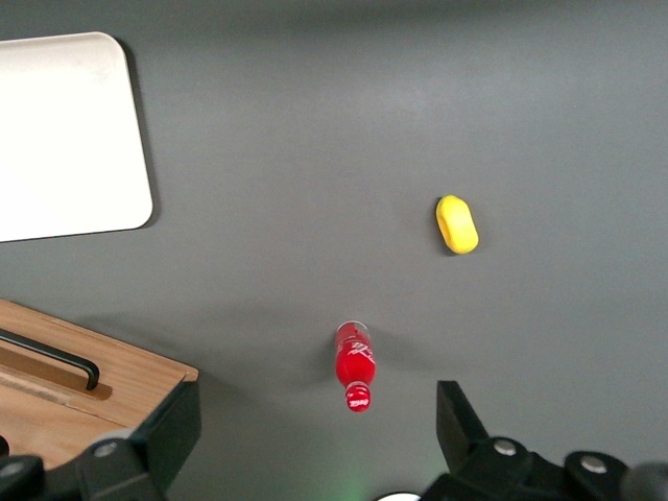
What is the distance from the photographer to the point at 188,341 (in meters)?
0.62

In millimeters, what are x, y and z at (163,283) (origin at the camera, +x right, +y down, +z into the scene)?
(-261, 48, 598)

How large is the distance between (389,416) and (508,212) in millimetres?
373

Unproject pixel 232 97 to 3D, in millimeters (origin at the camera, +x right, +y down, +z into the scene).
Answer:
(-146, -211, 551)

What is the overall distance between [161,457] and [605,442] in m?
0.80

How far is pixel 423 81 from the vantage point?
1.822 ft

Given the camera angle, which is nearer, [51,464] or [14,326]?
[51,464]

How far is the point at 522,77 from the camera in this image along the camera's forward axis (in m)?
0.56

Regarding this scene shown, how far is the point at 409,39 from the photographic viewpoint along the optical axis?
0.54 meters

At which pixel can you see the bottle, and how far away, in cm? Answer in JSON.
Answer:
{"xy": [355, 365], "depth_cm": 50.8}

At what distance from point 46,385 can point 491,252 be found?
60.4cm

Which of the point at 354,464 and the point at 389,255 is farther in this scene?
the point at 354,464

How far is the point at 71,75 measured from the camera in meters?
0.54

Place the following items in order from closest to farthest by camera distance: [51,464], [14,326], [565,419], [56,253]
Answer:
[51,464] < [14,326] < [56,253] < [565,419]

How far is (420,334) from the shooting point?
2.057ft

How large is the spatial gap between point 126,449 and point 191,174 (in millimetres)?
522

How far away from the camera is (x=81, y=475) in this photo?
88 millimetres

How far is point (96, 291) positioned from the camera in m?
0.60
